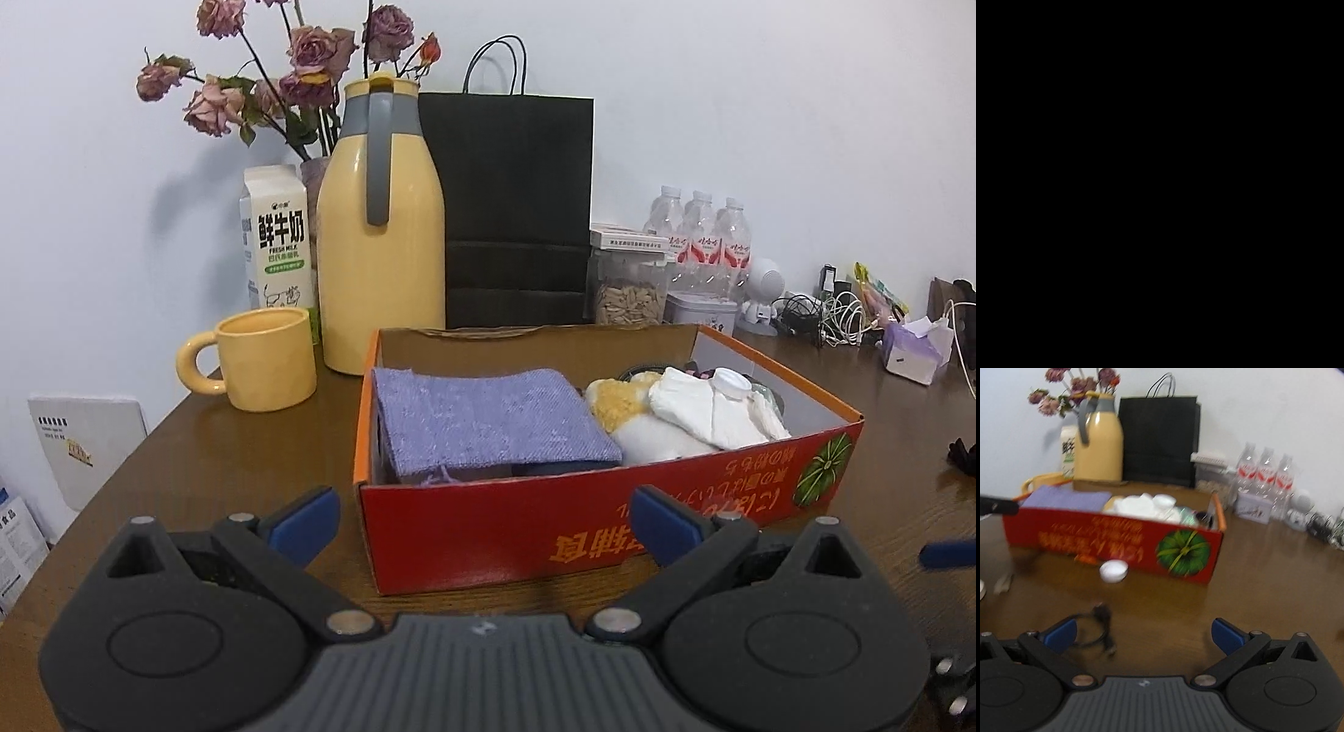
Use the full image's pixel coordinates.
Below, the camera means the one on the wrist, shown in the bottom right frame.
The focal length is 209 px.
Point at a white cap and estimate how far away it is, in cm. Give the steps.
Pixel: (1114, 571)
Endpoints: (1099, 571), (1128, 571)
Span in the image = 1128 - 1099 = 29 px
Actual span ≈ 3.4 cm
Distance = focal length * actual span / span in the image = 209 * 3.4 / 29 = 24.5 cm
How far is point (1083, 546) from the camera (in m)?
0.255
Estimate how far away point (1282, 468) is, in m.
0.482
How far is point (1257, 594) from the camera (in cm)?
23.2
